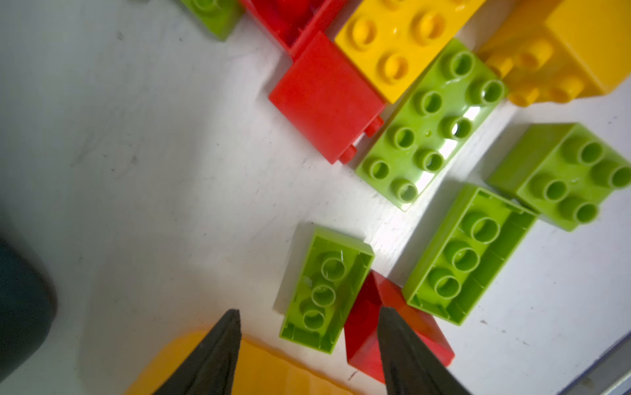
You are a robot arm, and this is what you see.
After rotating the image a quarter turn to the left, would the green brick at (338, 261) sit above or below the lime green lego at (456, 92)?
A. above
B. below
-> B. below
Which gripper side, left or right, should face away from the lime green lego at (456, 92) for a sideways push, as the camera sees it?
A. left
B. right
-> A. left
